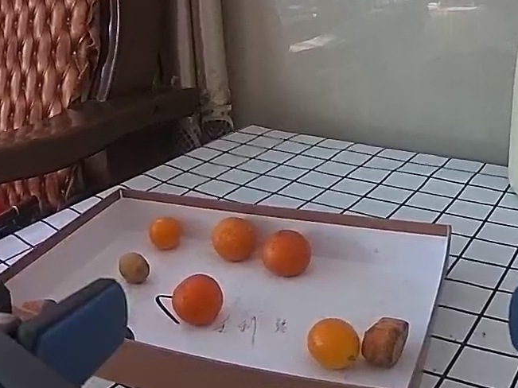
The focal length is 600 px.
[request] Let me know whether the small fruit at (332, 339) exceeds 8 centimeters in width.
[reply] Nope
[request] Give me the range from the camera to the orange at (199, 296). Reply in plain English.
[reply] The distance from the camera to the orange at (199, 296) is 43.2 centimeters.
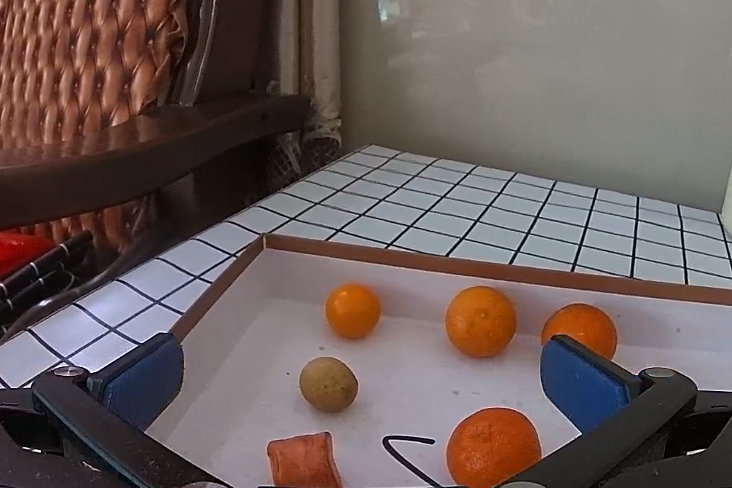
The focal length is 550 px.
[request] Let me know whether the small olive-brown round fruit exceeds 5.8 centimeters in width.
[reply] Nope
[request] Give me the range from the camera to the small olive-brown round fruit. Reply in plain English.
[reply] The distance from the camera to the small olive-brown round fruit is 24.6 centimeters.
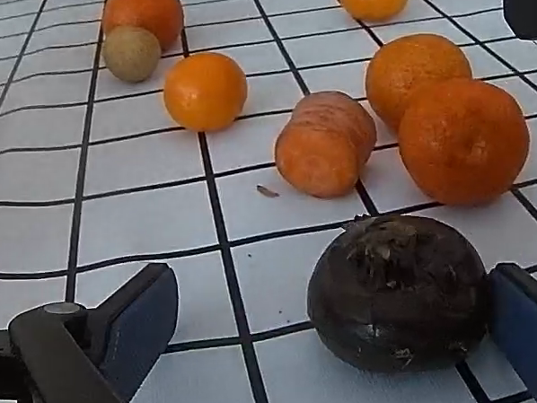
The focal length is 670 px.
[request] Let me know whether the dark fruit at (400, 294) exceeds 9 centimeters in width.
[reply] Nope
[request] Give me the range from the camera to the dark fruit at (400, 294). Reply in plain English.
[reply] The distance from the camera to the dark fruit at (400, 294) is 12.8 centimeters.
